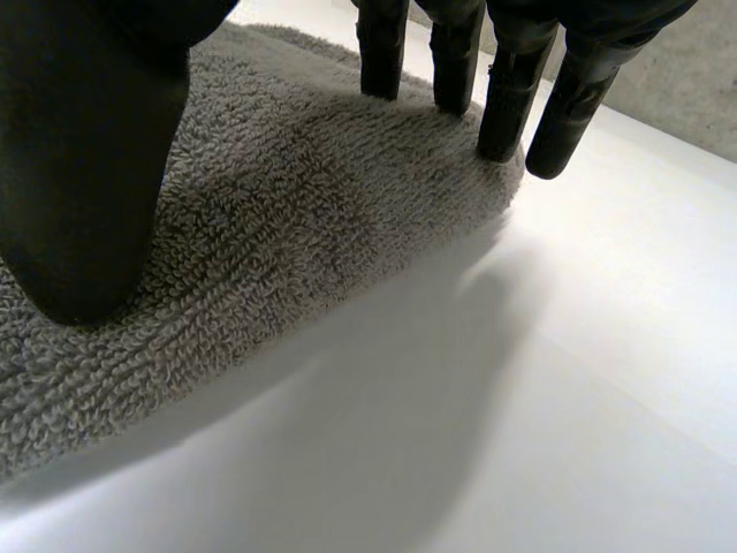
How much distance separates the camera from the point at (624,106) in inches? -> 22.5 in.
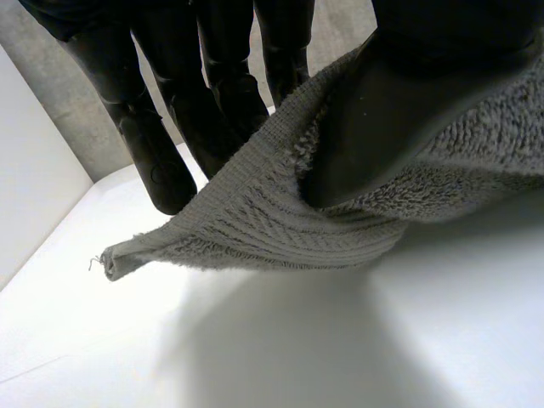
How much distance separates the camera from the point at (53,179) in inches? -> 22.3 in.
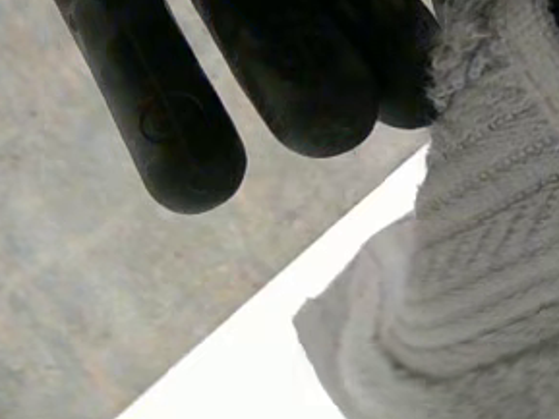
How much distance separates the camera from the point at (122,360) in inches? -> 25.4 in.
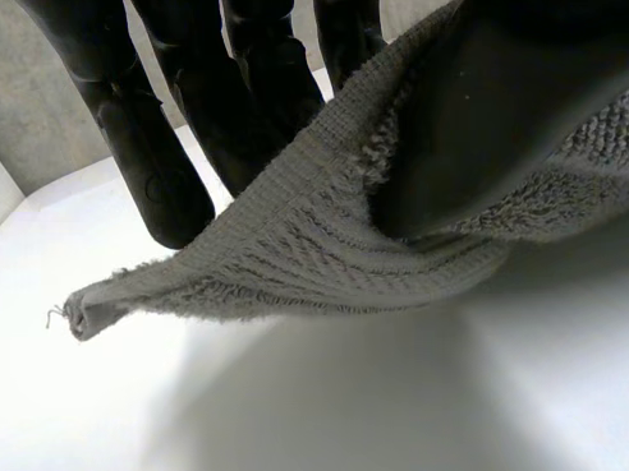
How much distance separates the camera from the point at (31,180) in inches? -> 27.3 in.
